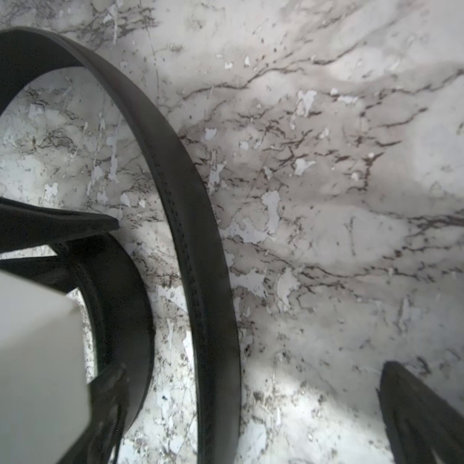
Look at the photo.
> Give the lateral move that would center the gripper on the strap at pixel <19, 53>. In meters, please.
Something like 0.151 meters left.
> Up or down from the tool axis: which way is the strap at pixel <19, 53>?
You'd move up.
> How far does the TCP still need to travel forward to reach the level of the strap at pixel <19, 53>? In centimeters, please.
Estimated 13.6 centimeters.
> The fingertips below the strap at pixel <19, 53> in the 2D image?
Yes.
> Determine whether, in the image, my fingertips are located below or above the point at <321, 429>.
In the image, the fingertips are above the point at <321, 429>.
